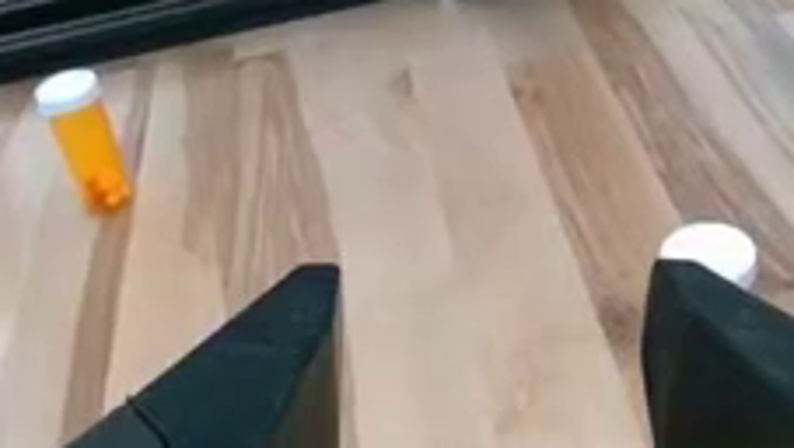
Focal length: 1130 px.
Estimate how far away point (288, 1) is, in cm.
64.0
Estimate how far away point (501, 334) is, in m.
0.398
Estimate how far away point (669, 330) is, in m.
0.097
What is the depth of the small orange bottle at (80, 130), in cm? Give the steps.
True size ≈ 6.7 cm
Opposite edges: (62, 76), (107, 212)
Size in the image = sqrt((107 - 62)^2 + (212 - 76)^2) = 143 px
Depth = focal length * true size / size in the image = 1130 * 6.7 / 143 = 52.9 cm
